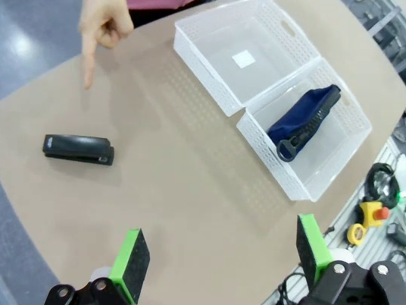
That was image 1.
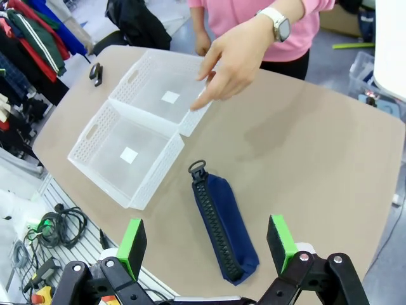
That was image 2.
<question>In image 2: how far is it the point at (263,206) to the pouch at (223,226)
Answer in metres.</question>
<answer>~0.116 m.</answer>
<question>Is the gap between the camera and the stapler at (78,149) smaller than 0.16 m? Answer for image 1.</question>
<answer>Nope.</answer>
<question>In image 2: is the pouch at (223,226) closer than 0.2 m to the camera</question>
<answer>Nope.</answer>
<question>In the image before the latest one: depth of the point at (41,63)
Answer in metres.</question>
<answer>~1.384 m.</answer>
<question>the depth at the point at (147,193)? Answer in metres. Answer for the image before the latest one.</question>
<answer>~0.457 m.</answer>
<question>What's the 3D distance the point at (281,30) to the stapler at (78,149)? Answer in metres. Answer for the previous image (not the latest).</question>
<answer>~0.546 m.</answer>
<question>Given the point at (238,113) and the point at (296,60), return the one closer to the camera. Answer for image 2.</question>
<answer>The point at (238,113).</answer>
